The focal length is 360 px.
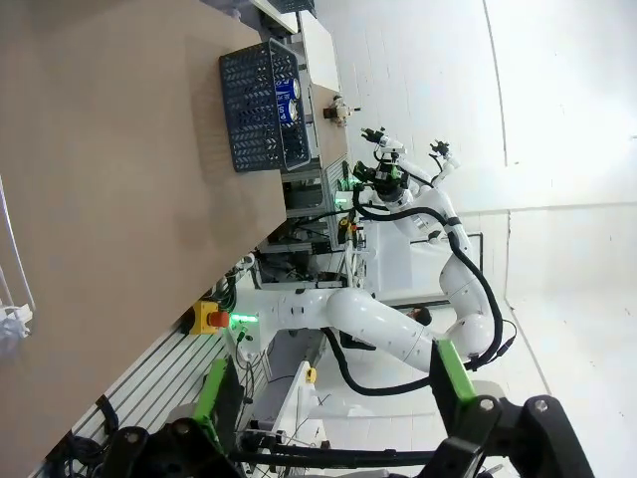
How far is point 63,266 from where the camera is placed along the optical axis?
33.9 cm

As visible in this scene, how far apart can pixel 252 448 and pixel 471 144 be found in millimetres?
4223

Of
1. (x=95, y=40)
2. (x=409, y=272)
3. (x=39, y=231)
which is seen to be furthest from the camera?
(x=409, y=272)

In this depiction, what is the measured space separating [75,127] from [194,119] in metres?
0.301

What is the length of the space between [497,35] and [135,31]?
465.1 cm

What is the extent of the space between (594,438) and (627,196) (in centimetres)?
324.0

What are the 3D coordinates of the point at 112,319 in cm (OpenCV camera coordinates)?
(-28.2, 8.2, 41.6)

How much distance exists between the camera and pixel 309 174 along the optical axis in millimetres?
2661

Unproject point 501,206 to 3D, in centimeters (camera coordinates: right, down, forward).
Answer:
(223.8, -64.7, 419.4)

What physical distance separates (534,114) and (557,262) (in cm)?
198.3

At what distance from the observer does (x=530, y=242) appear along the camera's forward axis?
13.839 feet

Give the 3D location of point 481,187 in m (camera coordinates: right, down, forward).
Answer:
(1.964, -0.879, 4.202)

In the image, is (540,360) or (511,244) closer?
(540,360)

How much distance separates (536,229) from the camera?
13.580 feet

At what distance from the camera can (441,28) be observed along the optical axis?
3711mm

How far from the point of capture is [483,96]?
3857 millimetres

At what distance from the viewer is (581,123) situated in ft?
11.670

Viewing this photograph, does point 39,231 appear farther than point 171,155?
No

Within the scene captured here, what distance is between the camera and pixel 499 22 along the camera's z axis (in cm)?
348.7

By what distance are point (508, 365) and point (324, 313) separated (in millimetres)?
3344

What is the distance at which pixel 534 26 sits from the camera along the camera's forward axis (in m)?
3.360

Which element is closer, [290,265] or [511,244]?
[290,265]

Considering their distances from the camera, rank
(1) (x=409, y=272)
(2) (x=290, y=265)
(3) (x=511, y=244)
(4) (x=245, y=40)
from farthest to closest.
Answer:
(3) (x=511, y=244)
(2) (x=290, y=265)
(1) (x=409, y=272)
(4) (x=245, y=40)
